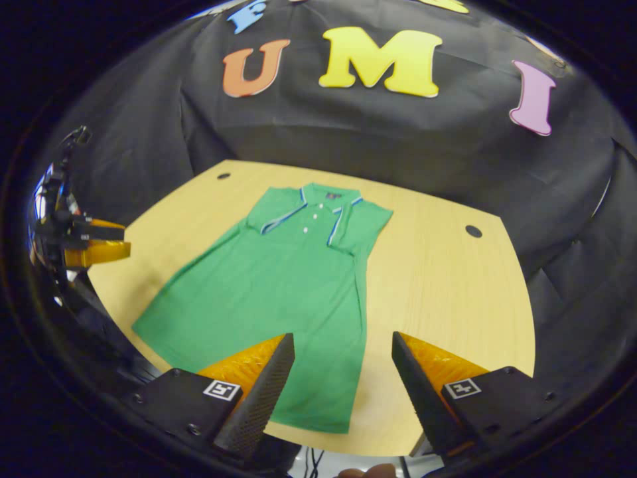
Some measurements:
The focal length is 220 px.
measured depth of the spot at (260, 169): 75.9 cm
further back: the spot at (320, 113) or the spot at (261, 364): the spot at (320, 113)
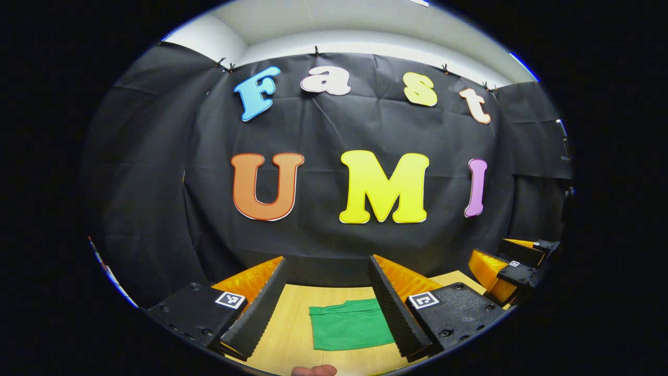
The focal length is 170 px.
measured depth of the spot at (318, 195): 59.2 cm
